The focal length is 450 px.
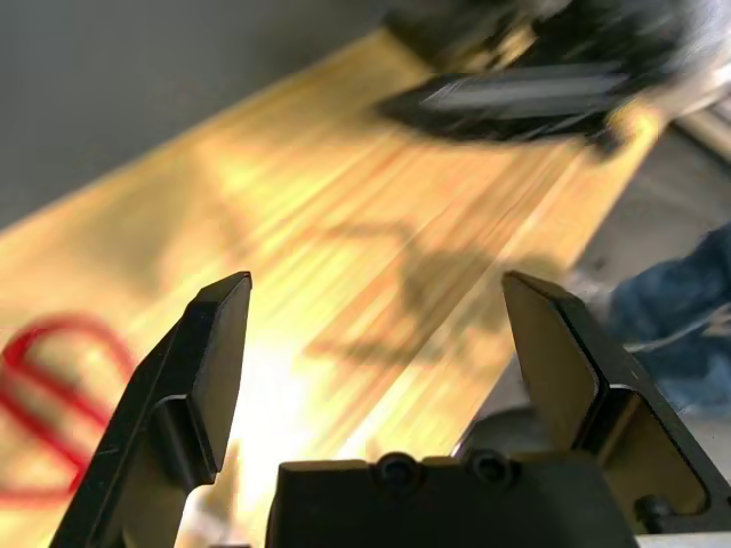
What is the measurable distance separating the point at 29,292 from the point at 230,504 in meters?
0.172

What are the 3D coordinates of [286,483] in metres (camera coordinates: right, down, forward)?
(-0.011, 0.028, 0.060)

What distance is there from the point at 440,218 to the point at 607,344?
302 mm

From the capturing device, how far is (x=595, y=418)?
0.084 m

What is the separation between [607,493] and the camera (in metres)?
0.060

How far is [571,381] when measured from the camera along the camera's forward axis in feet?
0.299

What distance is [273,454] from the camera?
0.272m

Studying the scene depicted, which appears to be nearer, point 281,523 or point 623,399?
point 281,523

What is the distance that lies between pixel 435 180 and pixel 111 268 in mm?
269

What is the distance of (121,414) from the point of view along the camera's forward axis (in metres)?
0.075

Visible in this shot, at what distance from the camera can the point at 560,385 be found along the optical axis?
96 millimetres

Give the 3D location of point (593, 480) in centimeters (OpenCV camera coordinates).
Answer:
(3.2, 2.9, 6.2)

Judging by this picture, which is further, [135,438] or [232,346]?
[232,346]

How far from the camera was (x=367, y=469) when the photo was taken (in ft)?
0.204

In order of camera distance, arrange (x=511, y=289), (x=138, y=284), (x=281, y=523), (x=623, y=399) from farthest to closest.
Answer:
(x=138, y=284), (x=511, y=289), (x=623, y=399), (x=281, y=523)

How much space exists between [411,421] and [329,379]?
2.42 inches

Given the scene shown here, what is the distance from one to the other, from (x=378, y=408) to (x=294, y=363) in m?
0.063

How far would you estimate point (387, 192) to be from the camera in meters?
0.384

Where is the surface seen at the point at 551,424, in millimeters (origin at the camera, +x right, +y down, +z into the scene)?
(42, 33, 100)

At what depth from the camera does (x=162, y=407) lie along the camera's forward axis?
7.7 centimetres

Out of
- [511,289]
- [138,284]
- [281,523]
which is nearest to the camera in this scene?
[281,523]

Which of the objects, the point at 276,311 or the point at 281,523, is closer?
the point at 281,523

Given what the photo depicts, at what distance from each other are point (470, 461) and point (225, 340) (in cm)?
6.2
